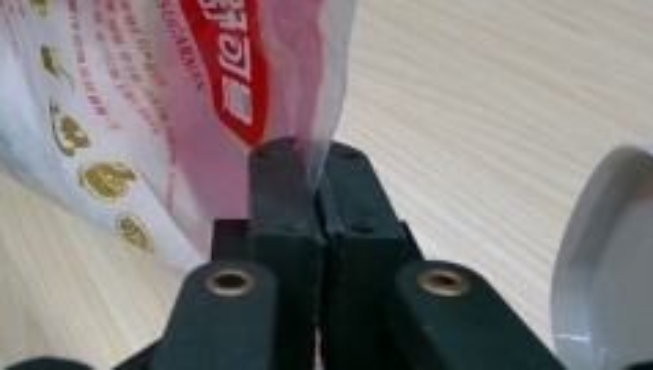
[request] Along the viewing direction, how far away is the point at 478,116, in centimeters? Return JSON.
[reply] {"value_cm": 39.5}
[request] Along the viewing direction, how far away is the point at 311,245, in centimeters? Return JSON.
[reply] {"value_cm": 8.1}
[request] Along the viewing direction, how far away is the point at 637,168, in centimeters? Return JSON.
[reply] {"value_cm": 13.3}
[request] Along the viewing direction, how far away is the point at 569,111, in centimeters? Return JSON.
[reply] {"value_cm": 39.2}
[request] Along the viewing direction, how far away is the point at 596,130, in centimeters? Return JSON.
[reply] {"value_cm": 37.9}
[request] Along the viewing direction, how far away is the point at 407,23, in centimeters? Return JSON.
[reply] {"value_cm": 47.6}
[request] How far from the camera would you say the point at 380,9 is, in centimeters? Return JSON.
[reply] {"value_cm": 49.4}
